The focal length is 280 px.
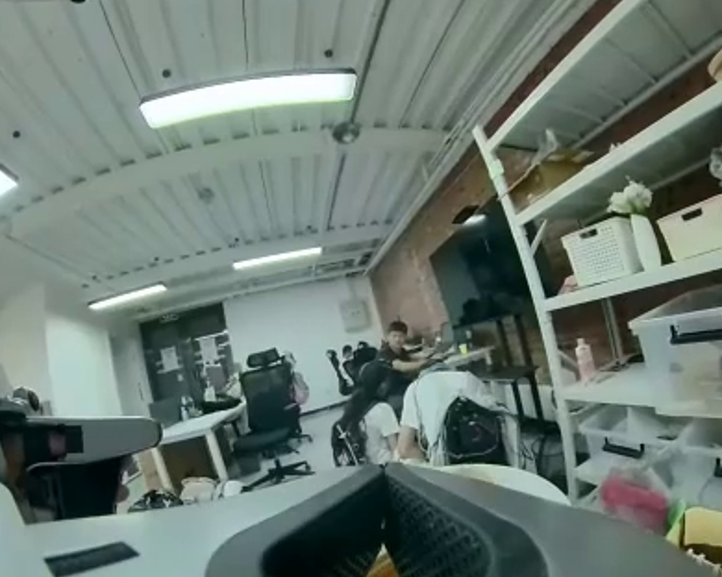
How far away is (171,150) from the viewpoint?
1.99 meters

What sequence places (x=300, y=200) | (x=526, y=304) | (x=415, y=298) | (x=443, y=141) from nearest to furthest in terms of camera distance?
(x=526, y=304) → (x=443, y=141) → (x=300, y=200) → (x=415, y=298)

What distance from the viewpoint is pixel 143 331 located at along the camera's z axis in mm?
4355

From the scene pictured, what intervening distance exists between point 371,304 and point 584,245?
161.10 inches

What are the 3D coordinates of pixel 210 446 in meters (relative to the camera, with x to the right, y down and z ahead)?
(-1.164, 1.154, 1.788)

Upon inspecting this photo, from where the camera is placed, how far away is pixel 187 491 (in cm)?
141.7

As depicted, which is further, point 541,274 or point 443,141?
point 443,141

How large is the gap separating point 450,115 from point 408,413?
2.64 m

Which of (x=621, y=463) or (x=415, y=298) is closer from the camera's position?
(x=621, y=463)

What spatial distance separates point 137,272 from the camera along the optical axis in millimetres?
3553

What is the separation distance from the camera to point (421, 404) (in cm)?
115.8

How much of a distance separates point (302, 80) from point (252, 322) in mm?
3906

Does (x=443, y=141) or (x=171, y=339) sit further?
(x=171, y=339)

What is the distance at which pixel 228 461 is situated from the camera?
8.921ft

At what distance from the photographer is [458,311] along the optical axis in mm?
2209

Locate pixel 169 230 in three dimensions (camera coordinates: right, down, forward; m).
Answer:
(-2.248, -0.731, 3.010)

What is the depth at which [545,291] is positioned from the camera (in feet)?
4.14

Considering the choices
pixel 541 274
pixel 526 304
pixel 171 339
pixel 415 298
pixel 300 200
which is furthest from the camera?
pixel 171 339

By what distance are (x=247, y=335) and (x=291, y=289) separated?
1.09 m

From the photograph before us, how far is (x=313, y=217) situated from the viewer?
380.9cm

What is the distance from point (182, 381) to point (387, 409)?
4.26m

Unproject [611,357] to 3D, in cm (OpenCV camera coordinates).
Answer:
(149.6, 37.3, 127.4)

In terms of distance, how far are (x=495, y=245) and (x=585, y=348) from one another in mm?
852
